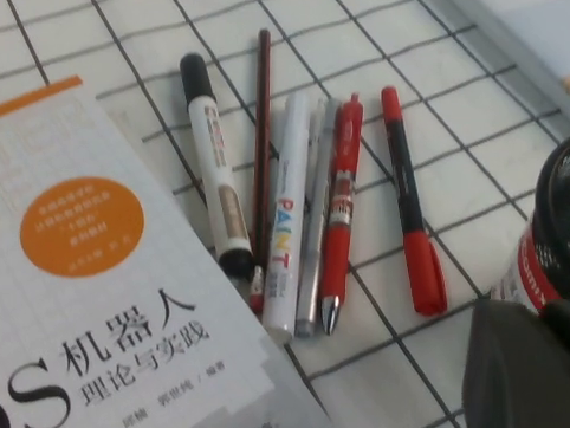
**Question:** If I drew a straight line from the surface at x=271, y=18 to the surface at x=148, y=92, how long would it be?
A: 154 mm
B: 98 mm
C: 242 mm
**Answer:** B

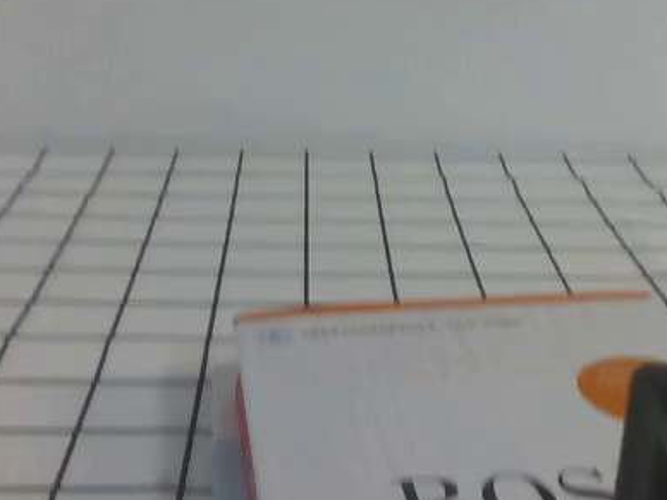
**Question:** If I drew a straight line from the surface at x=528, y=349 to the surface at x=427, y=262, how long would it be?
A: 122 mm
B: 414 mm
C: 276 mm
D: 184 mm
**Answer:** D

